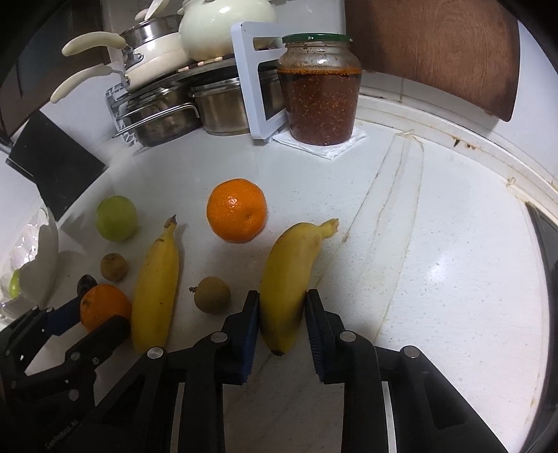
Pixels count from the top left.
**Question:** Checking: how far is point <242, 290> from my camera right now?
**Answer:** about 140 millimeters

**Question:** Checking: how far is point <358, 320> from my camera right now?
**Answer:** about 119 millimeters

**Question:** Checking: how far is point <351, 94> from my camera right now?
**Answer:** about 196 millimeters

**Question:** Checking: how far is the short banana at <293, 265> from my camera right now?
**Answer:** about 118 millimeters

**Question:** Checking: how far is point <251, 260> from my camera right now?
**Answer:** about 156 millimeters

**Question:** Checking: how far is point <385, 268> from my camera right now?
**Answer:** about 139 millimeters

